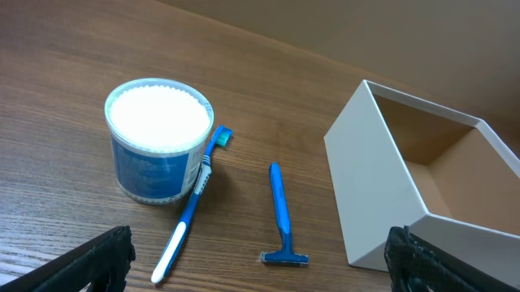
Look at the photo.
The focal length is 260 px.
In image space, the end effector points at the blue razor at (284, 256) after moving down.
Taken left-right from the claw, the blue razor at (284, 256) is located 2.2 centimetres to the right.
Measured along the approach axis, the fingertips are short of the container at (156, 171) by 9.9 centimetres.
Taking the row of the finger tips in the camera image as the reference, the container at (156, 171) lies above it.
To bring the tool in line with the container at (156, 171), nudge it left.
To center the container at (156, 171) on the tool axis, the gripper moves 7.8 centimetres to the left and 3.2 centimetres down.
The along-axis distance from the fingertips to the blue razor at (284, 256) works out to 9.6 centimetres.
